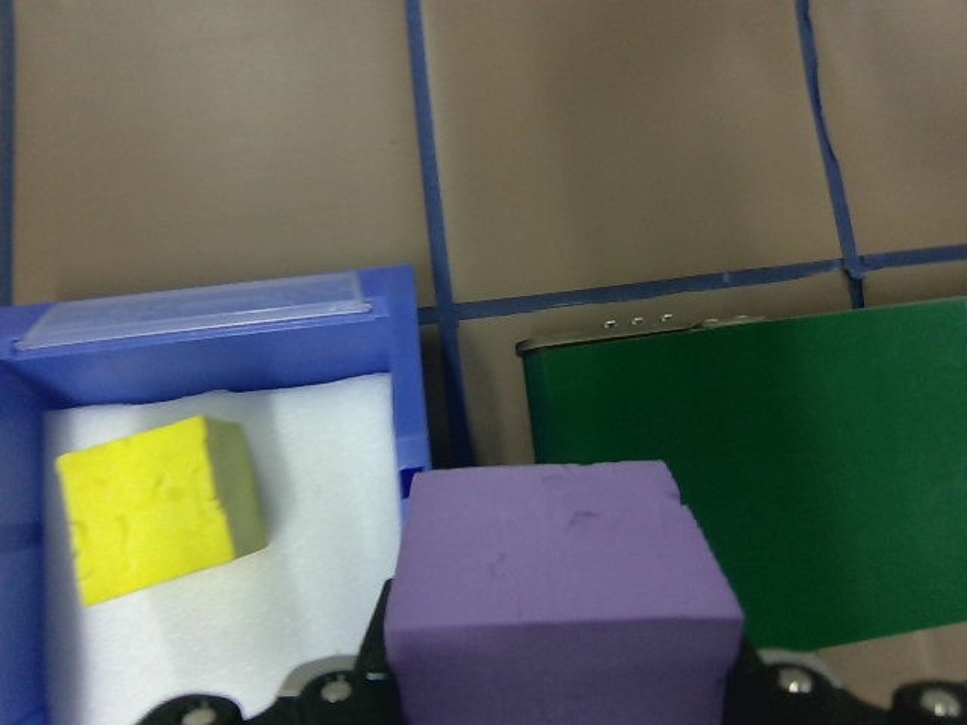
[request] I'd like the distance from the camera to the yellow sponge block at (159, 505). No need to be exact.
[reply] 28 cm
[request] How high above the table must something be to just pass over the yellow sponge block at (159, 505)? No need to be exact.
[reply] 10 cm
